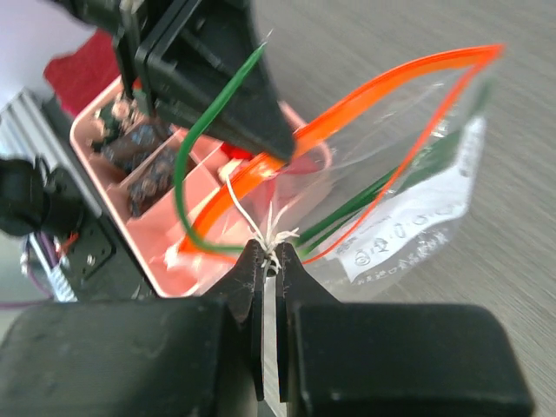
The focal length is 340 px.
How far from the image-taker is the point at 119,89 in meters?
0.457

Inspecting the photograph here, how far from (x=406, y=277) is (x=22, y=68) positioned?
28.88 inches

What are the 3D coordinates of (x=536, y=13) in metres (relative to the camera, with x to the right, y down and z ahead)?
(0.308, -0.233, 0.405)

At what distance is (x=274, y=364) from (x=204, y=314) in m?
0.389

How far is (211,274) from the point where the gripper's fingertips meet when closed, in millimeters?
292

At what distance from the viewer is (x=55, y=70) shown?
1.910 feet

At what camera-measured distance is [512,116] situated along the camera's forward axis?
15.09 inches

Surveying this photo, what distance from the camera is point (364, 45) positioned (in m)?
0.460

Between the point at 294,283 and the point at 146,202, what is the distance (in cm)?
34.2

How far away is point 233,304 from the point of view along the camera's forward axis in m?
0.079

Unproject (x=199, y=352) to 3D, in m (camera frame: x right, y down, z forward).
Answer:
(-0.010, 0.018, 0.042)

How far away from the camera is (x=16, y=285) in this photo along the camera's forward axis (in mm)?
535

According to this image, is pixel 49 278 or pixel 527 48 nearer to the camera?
pixel 527 48

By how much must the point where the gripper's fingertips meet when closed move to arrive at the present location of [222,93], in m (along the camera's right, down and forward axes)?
(-0.025, -0.074, 0.017)

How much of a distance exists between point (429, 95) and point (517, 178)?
0.450ft

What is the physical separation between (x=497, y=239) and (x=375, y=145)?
0.168 m

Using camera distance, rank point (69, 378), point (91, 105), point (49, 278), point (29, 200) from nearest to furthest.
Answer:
1. point (69, 378)
2. point (29, 200)
3. point (91, 105)
4. point (49, 278)

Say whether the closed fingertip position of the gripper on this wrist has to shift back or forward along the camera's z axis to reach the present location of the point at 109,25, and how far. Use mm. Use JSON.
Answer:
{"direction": "forward", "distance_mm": 25}

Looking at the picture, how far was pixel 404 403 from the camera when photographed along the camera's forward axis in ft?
0.094

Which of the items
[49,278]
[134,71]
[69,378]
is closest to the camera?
[69,378]

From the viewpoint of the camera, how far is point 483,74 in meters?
0.407

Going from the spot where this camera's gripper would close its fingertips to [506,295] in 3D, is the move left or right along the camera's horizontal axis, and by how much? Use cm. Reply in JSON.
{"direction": "right", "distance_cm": 23.4}

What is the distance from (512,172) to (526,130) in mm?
52

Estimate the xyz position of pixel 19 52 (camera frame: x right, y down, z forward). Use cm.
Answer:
(-45.9, -27.5, 59.5)

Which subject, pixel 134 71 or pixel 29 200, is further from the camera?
pixel 29 200

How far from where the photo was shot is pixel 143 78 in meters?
0.164

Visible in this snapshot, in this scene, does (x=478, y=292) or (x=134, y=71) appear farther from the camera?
(x=478, y=292)
